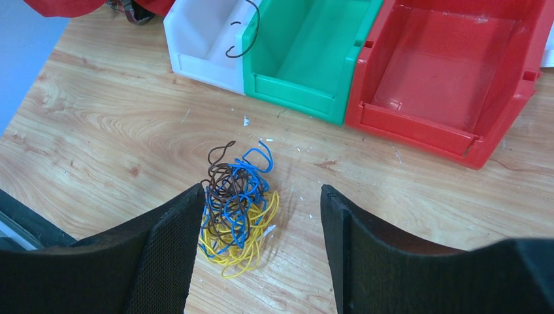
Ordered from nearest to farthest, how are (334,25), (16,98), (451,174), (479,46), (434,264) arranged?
(434,264), (451,174), (479,46), (334,25), (16,98)

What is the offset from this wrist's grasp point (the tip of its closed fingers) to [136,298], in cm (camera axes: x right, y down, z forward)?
(-3.2, 1.9, -7.3)

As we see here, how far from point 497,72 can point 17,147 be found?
0.705 meters

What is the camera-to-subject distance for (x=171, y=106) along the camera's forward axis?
1.311 feet

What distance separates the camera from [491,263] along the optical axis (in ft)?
0.124

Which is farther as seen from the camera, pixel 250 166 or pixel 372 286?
pixel 250 166

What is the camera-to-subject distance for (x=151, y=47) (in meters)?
0.454

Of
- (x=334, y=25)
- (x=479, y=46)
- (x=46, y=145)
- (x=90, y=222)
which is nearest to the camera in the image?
(x=479, y=46)

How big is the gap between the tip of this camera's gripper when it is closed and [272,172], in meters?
0.168

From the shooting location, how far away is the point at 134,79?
1.455ft

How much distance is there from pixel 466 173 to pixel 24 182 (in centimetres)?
62.0

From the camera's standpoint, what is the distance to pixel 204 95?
15.17 inches

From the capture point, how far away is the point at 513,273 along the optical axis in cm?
3.4

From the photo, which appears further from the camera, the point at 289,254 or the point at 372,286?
the point at 289,254

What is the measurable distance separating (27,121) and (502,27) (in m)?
0.719

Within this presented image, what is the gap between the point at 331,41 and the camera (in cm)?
34.2

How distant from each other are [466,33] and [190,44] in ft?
1.061

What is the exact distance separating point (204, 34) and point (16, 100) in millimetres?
432

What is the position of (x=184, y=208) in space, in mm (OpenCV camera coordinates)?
(-37, 22, 114)

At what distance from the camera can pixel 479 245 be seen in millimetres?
235

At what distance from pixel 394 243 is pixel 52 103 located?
2.015 feet

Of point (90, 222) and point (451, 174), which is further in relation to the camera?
point (90, 222)

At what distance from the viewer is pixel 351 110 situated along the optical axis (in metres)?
0.262

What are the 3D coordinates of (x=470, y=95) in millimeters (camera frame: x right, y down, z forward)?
(192, -59, 272)

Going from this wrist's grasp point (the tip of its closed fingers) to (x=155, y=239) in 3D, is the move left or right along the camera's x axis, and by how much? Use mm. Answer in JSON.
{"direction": "left", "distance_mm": 31}

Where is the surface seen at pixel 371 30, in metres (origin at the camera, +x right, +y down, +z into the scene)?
(0.083, -0.107, 0.240)

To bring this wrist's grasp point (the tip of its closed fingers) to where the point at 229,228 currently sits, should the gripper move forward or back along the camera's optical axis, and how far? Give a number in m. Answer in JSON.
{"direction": "forward", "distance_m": 0.112}
